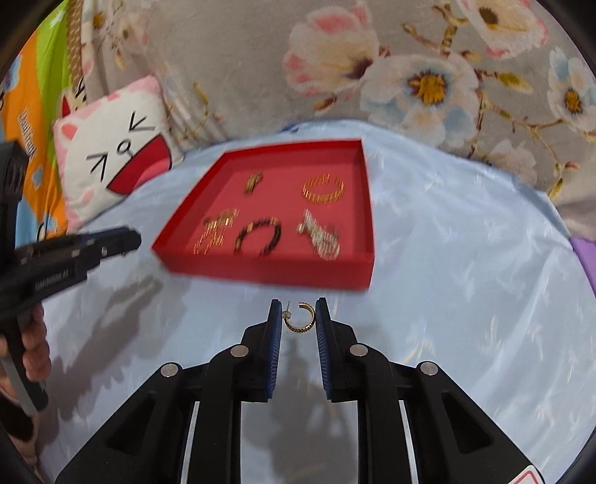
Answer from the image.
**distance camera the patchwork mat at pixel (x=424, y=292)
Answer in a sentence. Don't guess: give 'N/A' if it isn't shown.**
N/A

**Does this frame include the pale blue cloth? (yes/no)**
yes

